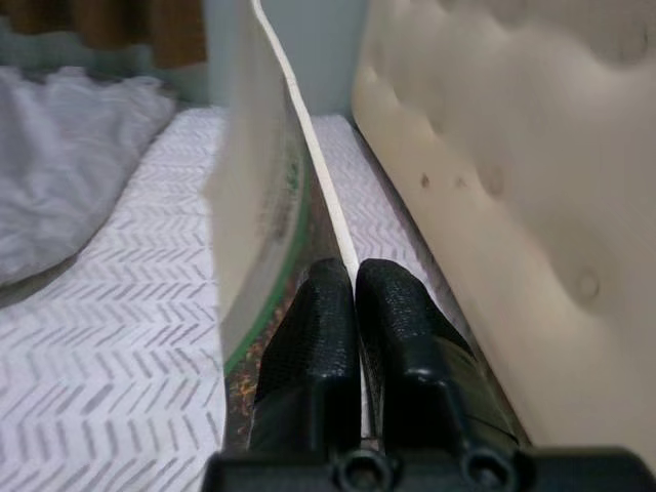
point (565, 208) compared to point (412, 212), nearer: point (565, 208)
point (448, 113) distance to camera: 535 millimetres
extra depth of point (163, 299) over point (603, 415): 164 millimetres
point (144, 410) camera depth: 345 millimetres
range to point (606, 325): 289 millimetres
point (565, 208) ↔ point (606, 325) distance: 97 millimetres
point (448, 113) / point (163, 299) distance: 414 millimetres
